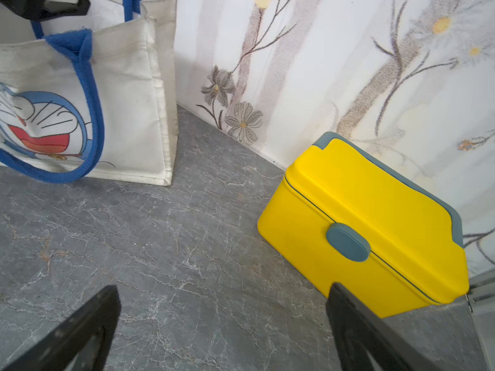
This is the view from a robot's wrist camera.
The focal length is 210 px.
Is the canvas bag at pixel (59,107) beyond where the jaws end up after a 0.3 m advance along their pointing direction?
No.
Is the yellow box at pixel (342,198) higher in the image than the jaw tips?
Yes.
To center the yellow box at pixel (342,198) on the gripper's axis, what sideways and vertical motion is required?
Right 14.0 cm; down 3.8 cm.
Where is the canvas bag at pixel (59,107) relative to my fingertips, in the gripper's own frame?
Left 17.9 cm; up 5.2 cm; forward 17.6 cm.
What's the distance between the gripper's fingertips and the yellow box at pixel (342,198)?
20.6 cm.
